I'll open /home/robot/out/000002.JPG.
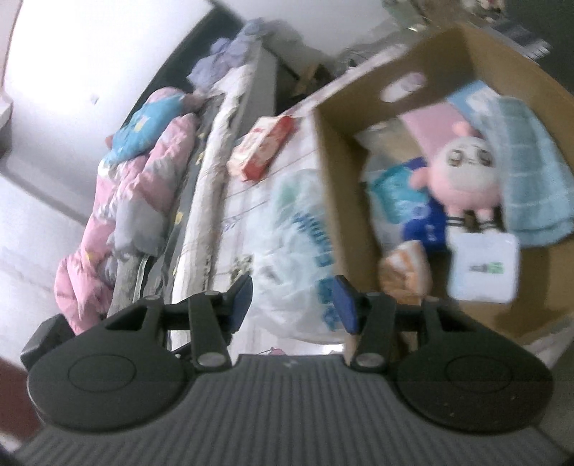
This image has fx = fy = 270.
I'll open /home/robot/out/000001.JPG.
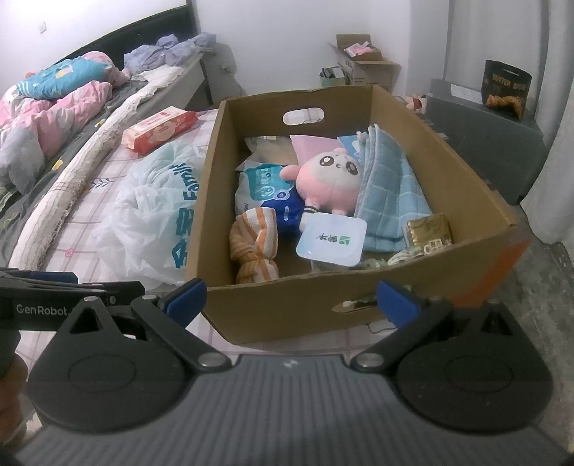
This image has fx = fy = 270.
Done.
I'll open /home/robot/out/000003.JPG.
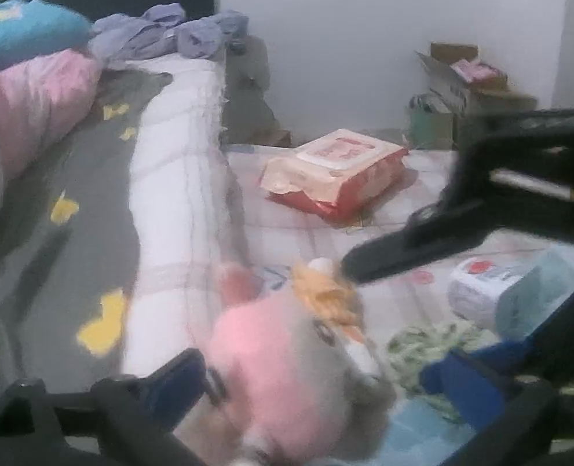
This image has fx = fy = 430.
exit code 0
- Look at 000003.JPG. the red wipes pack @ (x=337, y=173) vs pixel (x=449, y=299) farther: the red wipes pack @ (x=337, y=173)
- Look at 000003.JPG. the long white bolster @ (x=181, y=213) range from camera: 381 millimetres
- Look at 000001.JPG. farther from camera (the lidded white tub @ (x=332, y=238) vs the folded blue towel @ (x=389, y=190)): the folded blue towel
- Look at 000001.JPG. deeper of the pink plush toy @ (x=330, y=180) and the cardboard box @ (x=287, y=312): the pink plush toy
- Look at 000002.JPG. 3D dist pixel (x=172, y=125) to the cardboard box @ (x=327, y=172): 1152 millimetres
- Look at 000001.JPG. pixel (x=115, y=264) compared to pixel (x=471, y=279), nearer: pixel (x=471, y=279)
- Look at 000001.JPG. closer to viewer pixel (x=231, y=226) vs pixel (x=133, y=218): pixel (x=133, y=218)
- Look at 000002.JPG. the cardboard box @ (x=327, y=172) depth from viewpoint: 319 millimetres
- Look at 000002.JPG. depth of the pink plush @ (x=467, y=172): 222 millimetres
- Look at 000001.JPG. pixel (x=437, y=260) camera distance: 193 millimetres
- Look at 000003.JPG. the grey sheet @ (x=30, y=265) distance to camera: 348 millimetres
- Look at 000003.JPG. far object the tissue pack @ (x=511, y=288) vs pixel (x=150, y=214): pixel (x=150, y=214)
